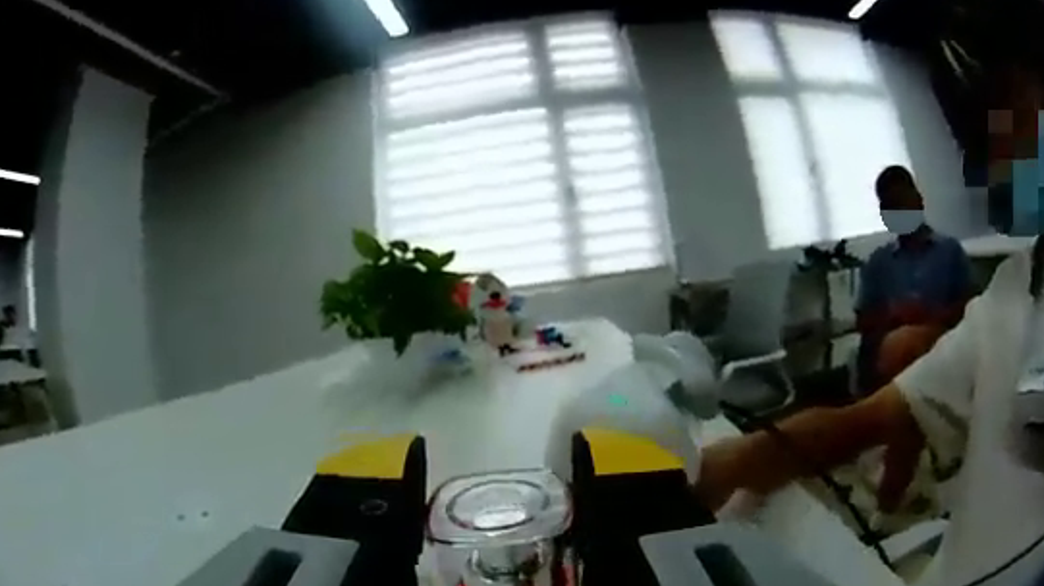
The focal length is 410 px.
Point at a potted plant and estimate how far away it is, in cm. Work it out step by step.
Pixel: (400, 303)
Endpoints: (371, 355), (429, 248)
Span in the image = √((429 − 371)² + (355 − 248)²) = 122 px
Actual span ≈ 29.2 cm
Depth = focal length × actual span / span in the image = 410 × 29.2 / 122 = 98.1 cm
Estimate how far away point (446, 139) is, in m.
2.48
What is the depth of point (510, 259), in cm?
235.9
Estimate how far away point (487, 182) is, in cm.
241.7
